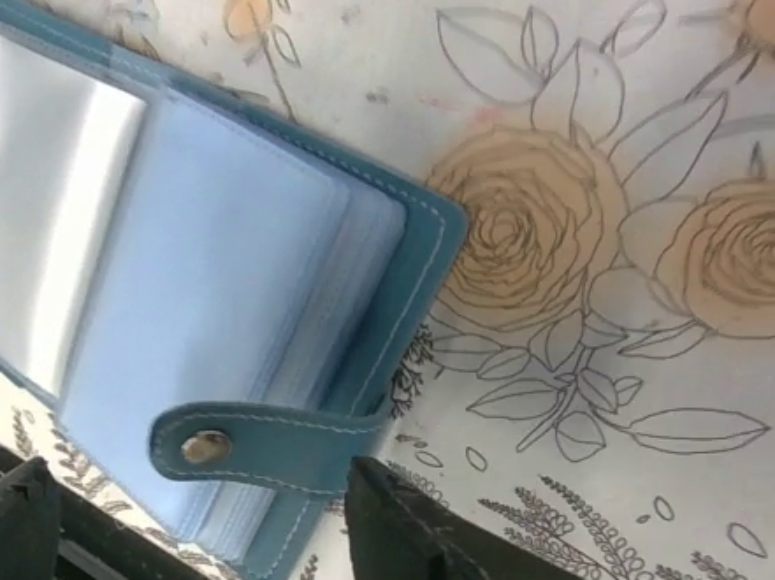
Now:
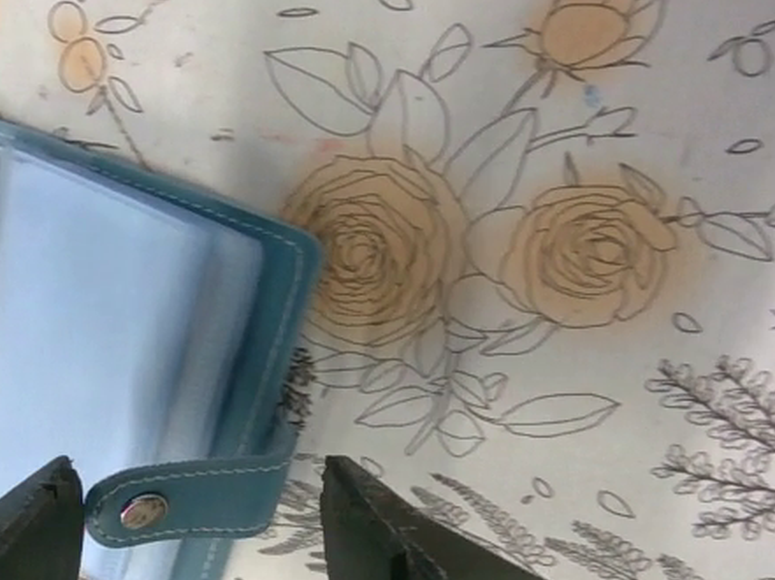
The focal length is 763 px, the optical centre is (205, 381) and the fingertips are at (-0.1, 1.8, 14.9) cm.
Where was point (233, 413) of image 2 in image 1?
[345, 380]
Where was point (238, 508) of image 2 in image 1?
[307, 466]
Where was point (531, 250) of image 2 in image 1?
[695, 247]
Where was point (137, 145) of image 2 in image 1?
[289, 97]
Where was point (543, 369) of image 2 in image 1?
[687, 379]
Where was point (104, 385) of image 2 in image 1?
[216, 331]
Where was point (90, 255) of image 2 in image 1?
[223, 198]
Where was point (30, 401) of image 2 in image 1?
[142, 339]
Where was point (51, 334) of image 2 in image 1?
[171, 274]
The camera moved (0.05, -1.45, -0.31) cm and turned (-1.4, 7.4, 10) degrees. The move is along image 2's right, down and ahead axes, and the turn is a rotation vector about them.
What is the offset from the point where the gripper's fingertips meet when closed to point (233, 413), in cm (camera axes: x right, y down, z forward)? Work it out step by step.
Same point in image 1: (345, 380)
Lens distortion: small
Corrected for the turn = (345, 380) rotated by (1.4, -7.4, -10) degrees = (242, 346)
Parallax in y = 346 − 413 = -67 px
Pixels from centre = 346 − 381 = -35 px
Depth = (focal length × move down − pixels from centre × move ahead) ÷ parallax = (763 × (-1.45) − (-35) × (-0.31)) ÷ (-67) = (-1106.35 − 10.85) ÷ (-67) = -1117.2 ÷ (-67) = 16.7 cm
Right of the camera = (x − centre x) × depth ÷ focal length = (233 − 205) × 16.7 ÷ 763 = 0.6 cm
Down from the camera = (y − centre y) × depth ÷ focal length = (413 − 381) × 16.7 ÷ 763 = 0.7 cm
Offset = (right, down, depth) − fingertips = (0.6, 0.7, 16.7) − (-0.1, 1.8, 14.9) = (0.7, -1.1, 1.8) cm
Between the fingers? no
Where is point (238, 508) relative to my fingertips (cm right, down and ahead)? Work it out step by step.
Same point in image 1: (307, 466)
Lens distortion: small
Corrected for the turn = (307, 466) rotated by (1.4, -7.4, -10) degrees = (220, 436)
Parallax in y = 436 − 508 = -72 px
Pixels from centre = 436 − 381 = 55 px
Depth = (focal length × move down − pixels from centre × move ahead) ÷ parallax = (763 × (-1.45) − 55 × (-0.31)) ÷ (-72) = (-1106.35 − (-17.05)) ÷ (-72) = -1089.3 ÷ (-72) = 15.1 cm
Right of the camera = (x − centre x) × depth ÷ focal length = (238 − 205) × 15.1 ÷ 763 = 0.7 cm
Down from the camera = (y − centre y) × depth ÷ focal length = (508 − 381) × 15.1 ÷ 763 = 2.5 cm
Offset = (right, down, depth) − fingertips = (0.7, 2.5, 15.1) − (-0.1, 1.8, 14.9) = (0.8, 0.7, 0.2) cm
Between the fingers? yes
